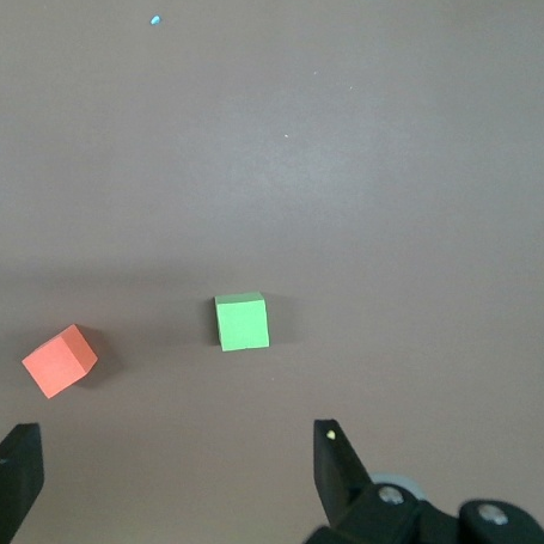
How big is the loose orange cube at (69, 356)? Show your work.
True span: about 7.9 cm
Edge pixels: (35, 380), (88, 343)
Span in the image = sqrt((88 - 35)^2 + (380 - 343)^2) = 65 px
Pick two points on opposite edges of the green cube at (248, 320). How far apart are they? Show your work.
True span: about 6.3 cm
Edge pixels: (216, 324), (267, 319)
Span in the image = sqrt((267 - 216)^2 + (324 - 319)^2) = 51 px
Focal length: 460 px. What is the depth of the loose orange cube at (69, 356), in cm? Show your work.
Depth = focal length * true span / span in the image = 460 * 7.9 / 65 = 55.9 cm
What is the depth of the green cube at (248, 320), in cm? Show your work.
Depth = focal length * true span / span in the image = 460 * 6.3 / 51 = 56.8 cm
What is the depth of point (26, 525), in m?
0.661
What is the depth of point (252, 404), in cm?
63.9
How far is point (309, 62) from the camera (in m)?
0.586
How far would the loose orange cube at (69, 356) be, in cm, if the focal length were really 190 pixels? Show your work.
Depth = focal length * true span / span in the image = 190 * 7.9 / 65 = 23.1 cm
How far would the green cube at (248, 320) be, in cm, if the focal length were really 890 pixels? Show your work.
Depth = focal length * true span / span in the image = 890 * 6.3 / 51 = 109.9 cm
